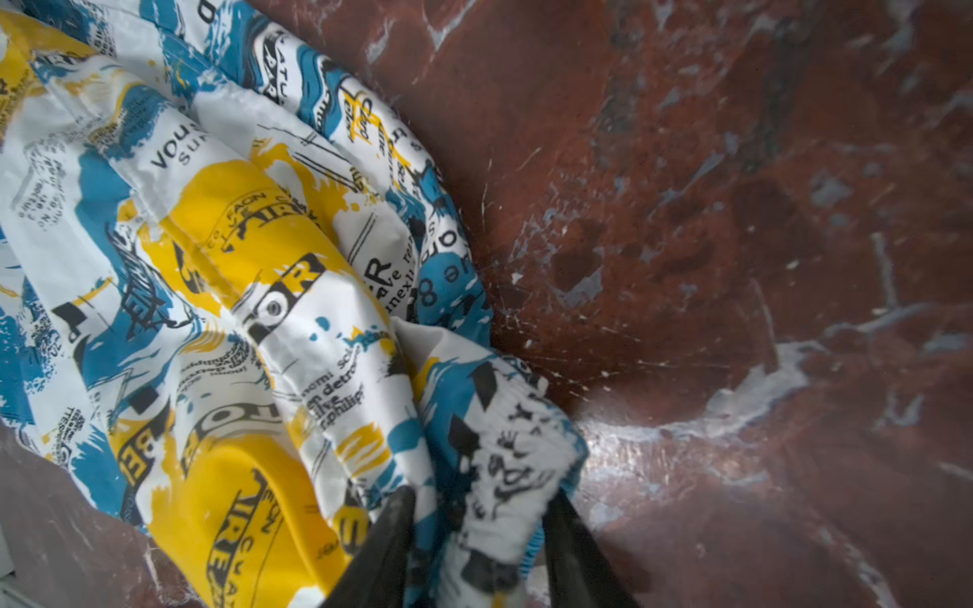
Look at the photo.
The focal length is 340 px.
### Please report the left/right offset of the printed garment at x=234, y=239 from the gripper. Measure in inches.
Left by 3.3 inches

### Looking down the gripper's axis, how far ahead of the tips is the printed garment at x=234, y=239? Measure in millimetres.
59 millimetres

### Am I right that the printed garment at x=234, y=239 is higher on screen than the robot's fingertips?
Yes

